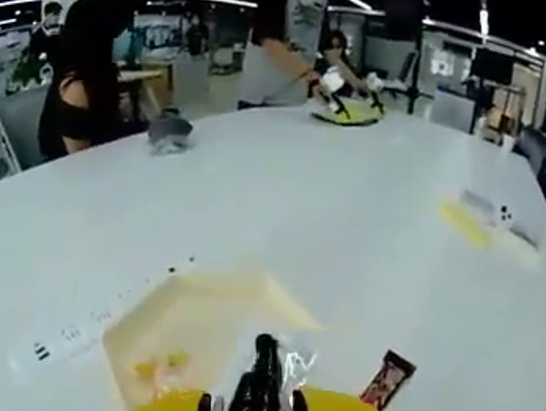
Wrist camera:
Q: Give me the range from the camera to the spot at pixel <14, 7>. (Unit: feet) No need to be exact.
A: 12 feet.
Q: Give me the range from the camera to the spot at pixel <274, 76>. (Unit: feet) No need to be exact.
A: 4 feet.
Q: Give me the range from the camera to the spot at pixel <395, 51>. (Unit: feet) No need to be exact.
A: 16 feet.
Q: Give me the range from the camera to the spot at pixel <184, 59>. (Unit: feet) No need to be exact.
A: 14 feet.
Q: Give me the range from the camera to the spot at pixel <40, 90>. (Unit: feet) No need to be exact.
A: 4 feet.
